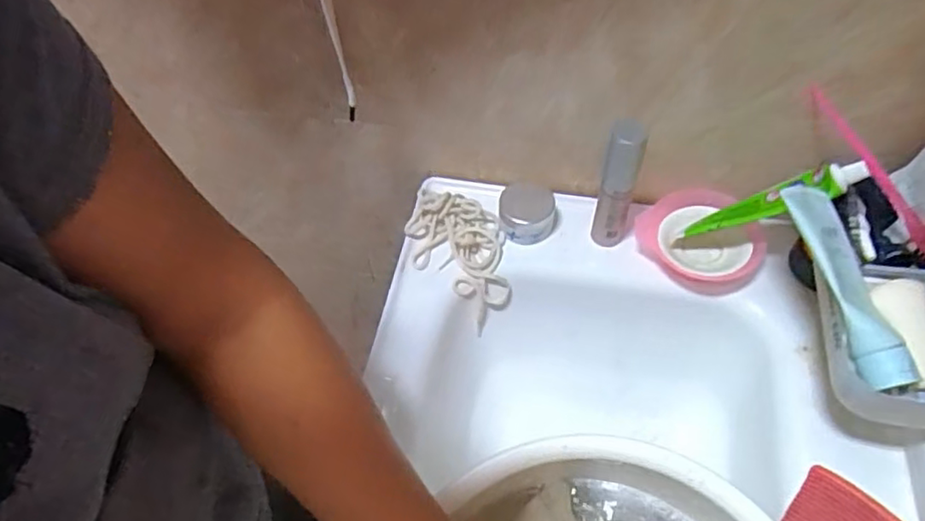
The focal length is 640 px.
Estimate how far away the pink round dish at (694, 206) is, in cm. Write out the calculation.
Opposite edges: (636, 241), (765, 241)
True span ≈ 13.2 cm
Apparent span = 765 − 636 = 129 px
Distance from the camera = focal length × true span / apparent span = 640 × 13.2 / 129 = 65.5 cm
